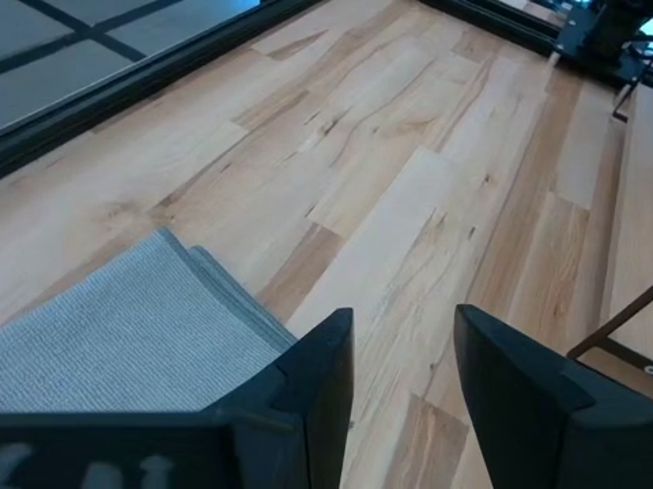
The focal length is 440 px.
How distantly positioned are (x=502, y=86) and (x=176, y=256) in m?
0.453

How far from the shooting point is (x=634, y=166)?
1.276 feet

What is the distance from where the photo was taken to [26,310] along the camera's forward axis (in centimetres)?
26.9

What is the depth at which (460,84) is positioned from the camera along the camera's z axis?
520mm

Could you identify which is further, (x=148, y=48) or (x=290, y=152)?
(x=148, y=48)

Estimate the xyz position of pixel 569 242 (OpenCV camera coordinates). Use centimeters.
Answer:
(21.8, -0.2, 37.8)

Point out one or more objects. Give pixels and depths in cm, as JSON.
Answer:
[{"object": "folded cloth", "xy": [87, 338], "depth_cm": 24.2}]

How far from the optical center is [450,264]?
343mm

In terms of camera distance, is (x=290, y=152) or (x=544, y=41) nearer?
(x=290, y=152)

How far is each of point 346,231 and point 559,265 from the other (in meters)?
0.185

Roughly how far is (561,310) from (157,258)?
294 millimetres

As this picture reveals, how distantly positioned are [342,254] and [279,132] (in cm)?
14.5

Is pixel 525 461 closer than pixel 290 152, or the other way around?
pixel 525 461

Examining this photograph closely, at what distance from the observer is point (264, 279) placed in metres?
0.309

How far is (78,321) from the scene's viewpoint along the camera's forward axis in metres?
0.245

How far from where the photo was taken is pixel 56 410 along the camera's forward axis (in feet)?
0.723

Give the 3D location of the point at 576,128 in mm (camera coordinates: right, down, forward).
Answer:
(297, -139, 501)

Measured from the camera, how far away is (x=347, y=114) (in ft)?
1.457
